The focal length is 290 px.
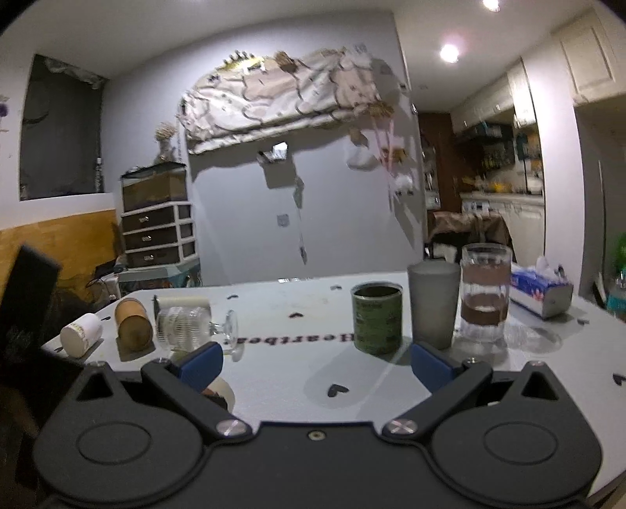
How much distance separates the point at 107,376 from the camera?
0.07 meters

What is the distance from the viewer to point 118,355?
0.42 m

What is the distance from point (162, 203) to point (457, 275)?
1.26 meters

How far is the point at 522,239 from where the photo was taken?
74.02 inches

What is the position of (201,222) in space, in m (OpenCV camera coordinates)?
(-0.607, -0.253, 1.394)

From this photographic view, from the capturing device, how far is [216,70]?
1.18 metres

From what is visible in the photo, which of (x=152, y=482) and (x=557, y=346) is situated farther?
(x=557, y=346)

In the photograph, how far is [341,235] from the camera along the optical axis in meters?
1.36

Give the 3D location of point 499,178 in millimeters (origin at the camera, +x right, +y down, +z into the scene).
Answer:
(2074, -1075, 2774)

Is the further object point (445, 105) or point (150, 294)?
point (445, 105)

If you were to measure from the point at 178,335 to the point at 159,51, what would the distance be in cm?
171.0

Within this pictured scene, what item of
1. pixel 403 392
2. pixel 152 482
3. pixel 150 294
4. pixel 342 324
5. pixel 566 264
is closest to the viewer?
pixel 152 482

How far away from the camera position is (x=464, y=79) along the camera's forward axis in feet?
6.22

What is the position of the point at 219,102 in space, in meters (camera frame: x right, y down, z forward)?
(-0.496, -0.833, 1.203)

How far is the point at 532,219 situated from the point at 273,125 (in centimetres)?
188.3

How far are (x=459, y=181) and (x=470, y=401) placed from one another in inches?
145.57

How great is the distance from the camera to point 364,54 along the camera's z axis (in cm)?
109.6

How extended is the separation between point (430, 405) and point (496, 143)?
3571mm

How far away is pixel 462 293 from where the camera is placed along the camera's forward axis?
14.82 inches

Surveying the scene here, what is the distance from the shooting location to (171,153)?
49.95 inches

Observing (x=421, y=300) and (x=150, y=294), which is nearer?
(x=421, y=300)

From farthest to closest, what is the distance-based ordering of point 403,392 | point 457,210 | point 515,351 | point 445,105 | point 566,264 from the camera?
1. point 457,210
2. point 445,105
3. point 566,264
4. point 515,351
5. point 403,392

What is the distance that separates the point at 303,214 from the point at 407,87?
815 millimetres
